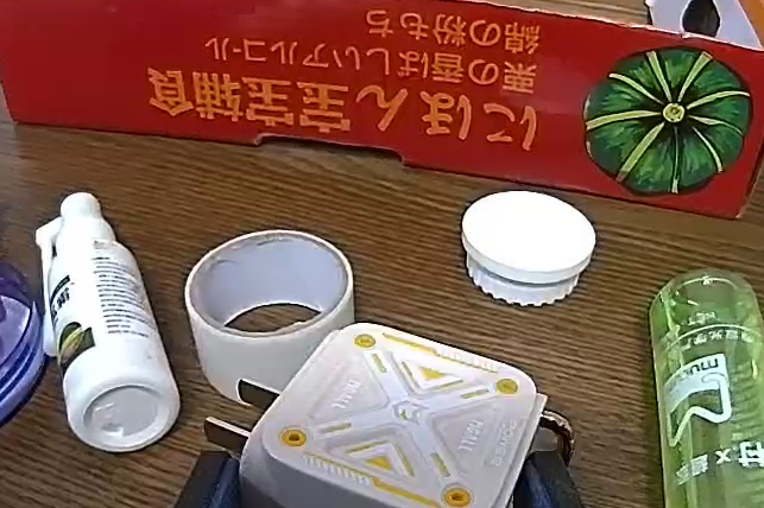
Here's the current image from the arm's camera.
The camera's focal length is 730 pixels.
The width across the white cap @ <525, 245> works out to 4.0 cm.
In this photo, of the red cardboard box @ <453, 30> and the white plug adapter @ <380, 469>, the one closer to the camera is the white plug adapter.
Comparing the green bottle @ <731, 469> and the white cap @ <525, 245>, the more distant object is the white cap.
